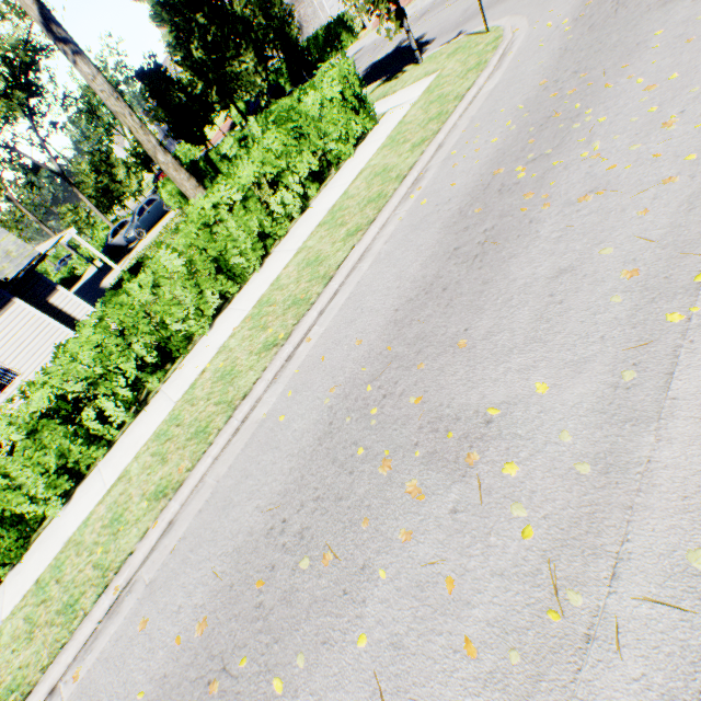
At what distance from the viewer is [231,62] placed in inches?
563

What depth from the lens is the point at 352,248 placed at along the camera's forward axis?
6285mm

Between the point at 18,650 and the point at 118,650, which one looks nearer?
the point at 118,650

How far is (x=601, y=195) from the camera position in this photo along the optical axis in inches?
154

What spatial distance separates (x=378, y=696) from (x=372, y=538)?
3.20ft

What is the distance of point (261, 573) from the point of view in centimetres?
347

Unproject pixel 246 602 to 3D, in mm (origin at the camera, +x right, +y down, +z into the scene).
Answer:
(-992, 2420, 3359)

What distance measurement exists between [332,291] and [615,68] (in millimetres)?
5371

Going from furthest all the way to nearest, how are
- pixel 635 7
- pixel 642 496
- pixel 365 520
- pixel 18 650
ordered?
pixel 635 7 > pixel 18 650 > pixel 365 520 > pixel 642 496

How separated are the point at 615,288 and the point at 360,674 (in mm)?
3751

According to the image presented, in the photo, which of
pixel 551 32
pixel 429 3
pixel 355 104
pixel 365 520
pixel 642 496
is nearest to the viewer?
pixel 642 496

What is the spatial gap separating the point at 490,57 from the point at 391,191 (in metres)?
4.61

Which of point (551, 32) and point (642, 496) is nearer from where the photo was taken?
point (642, 496)

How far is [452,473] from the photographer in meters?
2.99

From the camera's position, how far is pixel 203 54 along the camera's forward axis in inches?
564

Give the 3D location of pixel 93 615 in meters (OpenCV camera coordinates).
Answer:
(-3.16, 3.25, 4.31)

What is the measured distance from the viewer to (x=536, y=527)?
2445mm

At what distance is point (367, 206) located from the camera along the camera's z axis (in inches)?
275

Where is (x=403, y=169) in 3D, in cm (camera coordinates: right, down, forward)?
(107, -366, 708)

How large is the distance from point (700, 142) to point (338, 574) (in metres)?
5.51

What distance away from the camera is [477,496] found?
278cm

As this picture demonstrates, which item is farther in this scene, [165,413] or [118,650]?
[165,413]

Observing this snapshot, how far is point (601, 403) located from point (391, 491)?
186 centimetres
